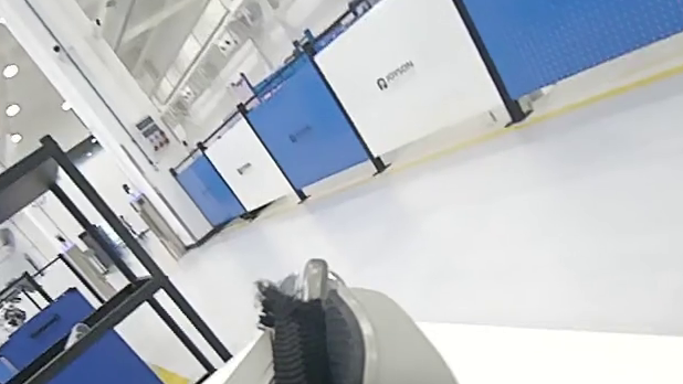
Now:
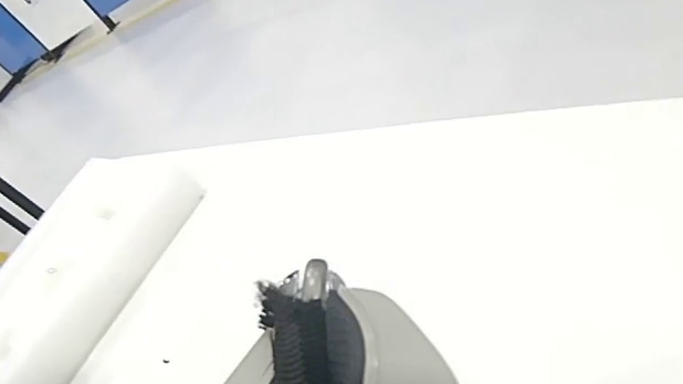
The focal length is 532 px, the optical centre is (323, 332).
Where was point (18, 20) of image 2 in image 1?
[229, 185]
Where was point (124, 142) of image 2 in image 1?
hidden
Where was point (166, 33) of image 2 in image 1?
[347, 207]
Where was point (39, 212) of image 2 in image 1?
[221, 347]
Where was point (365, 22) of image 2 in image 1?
[532, 215]
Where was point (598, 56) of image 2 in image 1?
out of view
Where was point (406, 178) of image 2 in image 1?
out of view
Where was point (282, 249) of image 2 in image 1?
out of view
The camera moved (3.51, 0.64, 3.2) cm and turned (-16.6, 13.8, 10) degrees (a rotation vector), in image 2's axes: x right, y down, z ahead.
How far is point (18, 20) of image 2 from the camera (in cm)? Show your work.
Match in image 1: (229, 185)
Lens distortion: too large to triangulate
Depth ≈ 419.9 cm
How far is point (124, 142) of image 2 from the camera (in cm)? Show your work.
Match in image 1: hidden, so can't triangulate
Depth ≈ 252.9 cm
